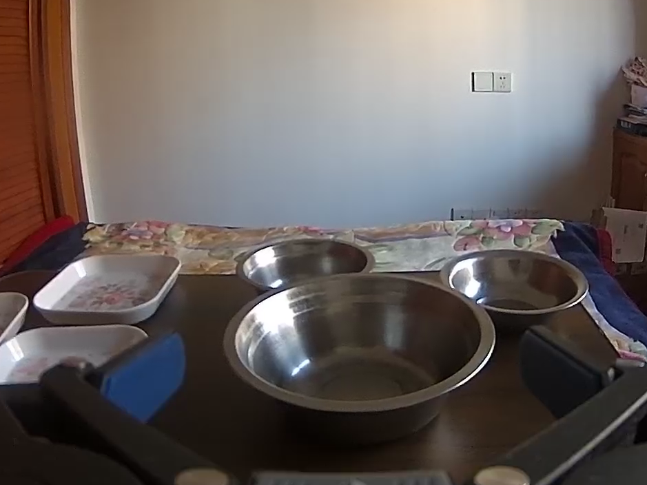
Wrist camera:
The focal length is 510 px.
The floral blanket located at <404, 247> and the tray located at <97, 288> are 96.1 cm apart.
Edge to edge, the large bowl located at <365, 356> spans 15.3 cm.
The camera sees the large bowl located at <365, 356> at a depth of 37.8 cm.
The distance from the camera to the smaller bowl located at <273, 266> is 50.2 cm.
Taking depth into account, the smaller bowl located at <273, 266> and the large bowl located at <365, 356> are 16.2 cm apart.
